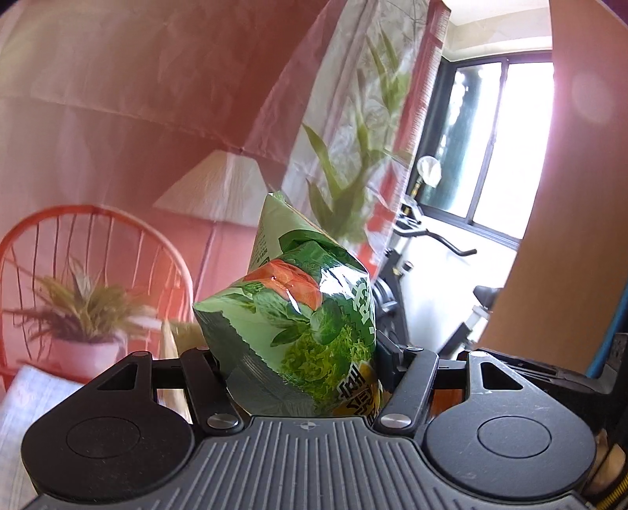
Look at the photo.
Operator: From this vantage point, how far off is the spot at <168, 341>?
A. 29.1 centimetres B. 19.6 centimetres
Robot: A.
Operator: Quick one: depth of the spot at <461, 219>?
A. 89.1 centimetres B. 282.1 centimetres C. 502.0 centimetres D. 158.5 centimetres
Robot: D.
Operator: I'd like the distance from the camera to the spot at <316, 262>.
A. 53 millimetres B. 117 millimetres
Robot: B.
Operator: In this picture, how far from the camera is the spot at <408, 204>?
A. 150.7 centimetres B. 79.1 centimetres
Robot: A.
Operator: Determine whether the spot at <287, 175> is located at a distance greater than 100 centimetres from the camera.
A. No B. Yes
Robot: A.
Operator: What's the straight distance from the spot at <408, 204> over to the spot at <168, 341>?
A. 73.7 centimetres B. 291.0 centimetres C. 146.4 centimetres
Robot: C.
